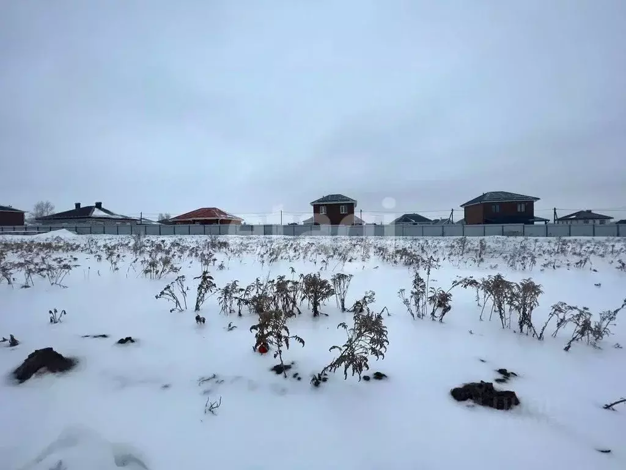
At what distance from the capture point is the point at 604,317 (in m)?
3.49

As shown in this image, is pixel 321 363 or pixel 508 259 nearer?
pixel 321 363

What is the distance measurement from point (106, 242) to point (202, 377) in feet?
49.3

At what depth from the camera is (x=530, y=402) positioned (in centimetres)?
223

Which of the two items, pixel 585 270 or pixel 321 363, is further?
pixel 585 270

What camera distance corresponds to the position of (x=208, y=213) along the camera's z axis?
128ft

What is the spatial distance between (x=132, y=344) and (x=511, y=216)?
37.1m

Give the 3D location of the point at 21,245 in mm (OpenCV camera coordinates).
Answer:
(-10656, 391, 10805)

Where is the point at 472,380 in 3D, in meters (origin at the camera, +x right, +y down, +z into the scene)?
(1.35, 1.24, 2.51)

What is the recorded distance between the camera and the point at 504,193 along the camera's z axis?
32.6 meters

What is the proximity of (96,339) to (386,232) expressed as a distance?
23.2 meters

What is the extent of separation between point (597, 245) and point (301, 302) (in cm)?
1453

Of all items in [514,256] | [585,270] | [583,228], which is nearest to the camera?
[585,270]

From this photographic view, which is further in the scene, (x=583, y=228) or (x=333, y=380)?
(x=583, y=228)

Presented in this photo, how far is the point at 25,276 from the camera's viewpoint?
217 inches

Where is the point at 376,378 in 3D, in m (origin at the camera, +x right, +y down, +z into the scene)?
(0.54, 1.22, 2.51)

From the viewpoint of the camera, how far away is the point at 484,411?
213cm

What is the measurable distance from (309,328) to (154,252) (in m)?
7.94

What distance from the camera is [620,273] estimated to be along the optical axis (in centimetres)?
727

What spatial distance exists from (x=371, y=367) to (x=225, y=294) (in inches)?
86.8

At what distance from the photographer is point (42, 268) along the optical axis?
18.2ft

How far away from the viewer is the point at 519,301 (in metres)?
3.63

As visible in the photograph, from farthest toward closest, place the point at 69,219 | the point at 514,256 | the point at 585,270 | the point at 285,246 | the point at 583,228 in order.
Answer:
the point at 69,219, the point at 583,228, the point at 285,246, the point at 514,256, the point at 585,270
